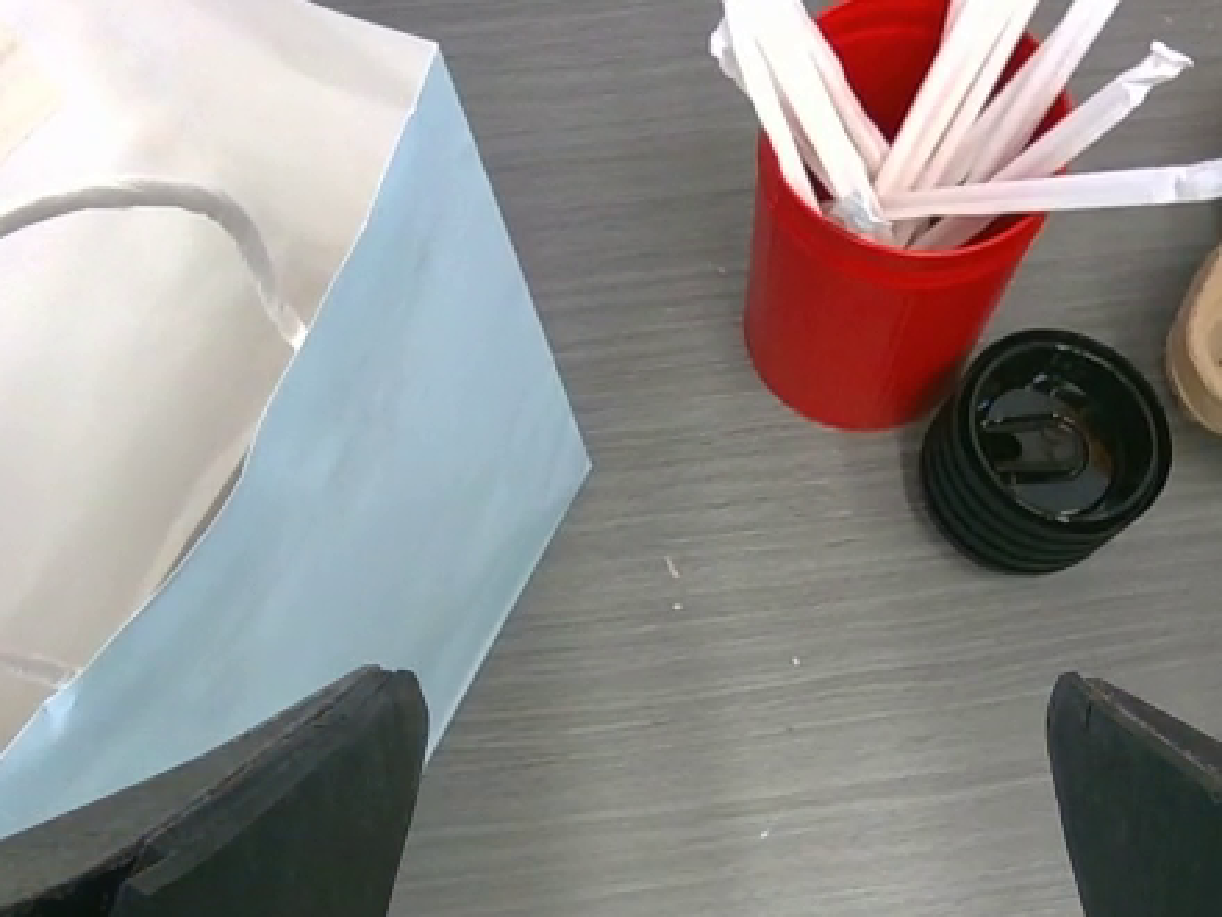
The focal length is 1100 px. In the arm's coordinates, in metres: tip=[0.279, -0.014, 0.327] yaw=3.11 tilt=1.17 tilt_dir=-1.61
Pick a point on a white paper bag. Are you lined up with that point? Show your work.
White paper bag: pixel (145, 440)
Going straight down, the gripper lands at: (719, 817)
Offset right in the picture ≈ -0.199 m
Offset up in the picture ≈ 0.120 m
Picture right, in the arm's axes = (cos(yaw), sin(yaw)) = (cos(3.11), sin(3.11)) = (-1.000, 0.032)
Picture up, in the arm's axes = (-sin(yaw), cos(yaw)) = (-0.032, -1.000)
Move = offset right × picture right + offset up × picture up = -0.199 × (-1.000, 0.032) + 0.120 × (-0.032, -1.000) = (0.195, -0.126) m
New position = tip + move = (0.279, -0.014) + (0.195, -0.126) = (0.474, -0.140) m
Distance to move = √(0.195² + (-0.126)²) = 0.232 m
Lined up (within 0.02 m)? 0.232 ≥ 0.02, so no
